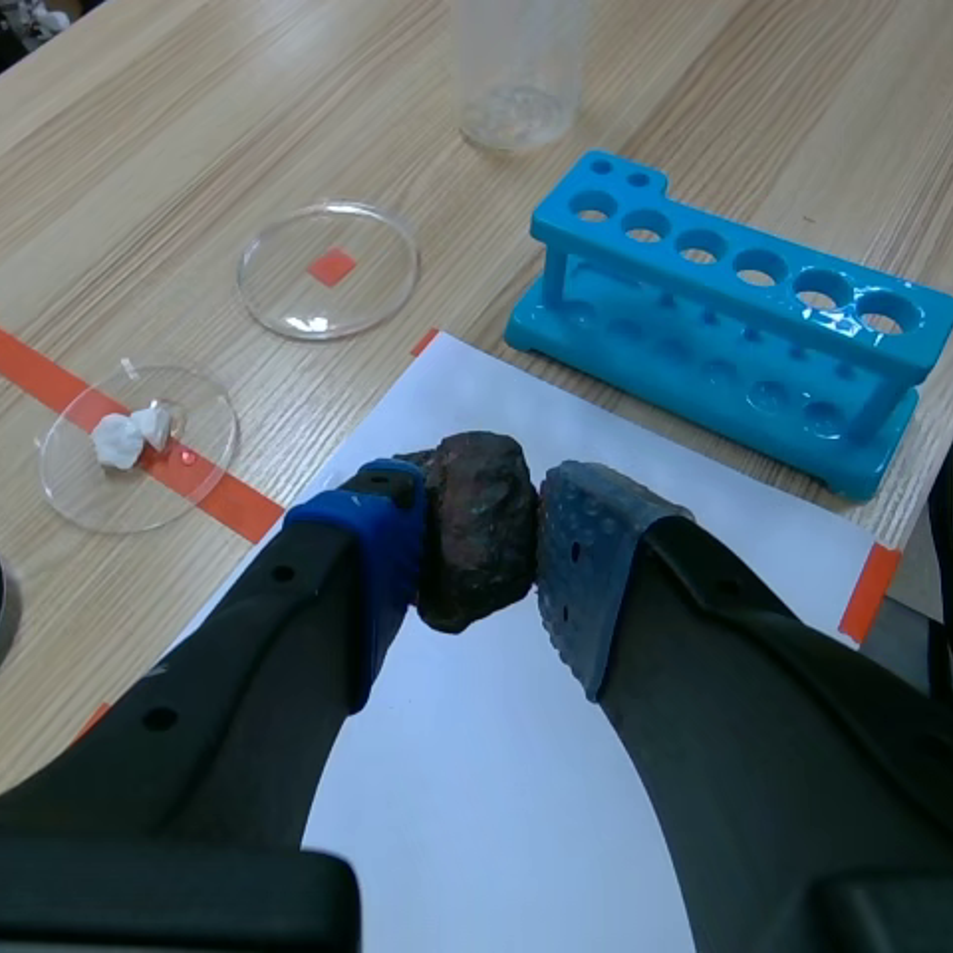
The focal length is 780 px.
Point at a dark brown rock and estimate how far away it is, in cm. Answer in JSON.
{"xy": [481, 495], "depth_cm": 12.7}
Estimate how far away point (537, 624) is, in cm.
29.4
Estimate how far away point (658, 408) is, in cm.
33.7
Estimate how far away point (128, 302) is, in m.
0.40
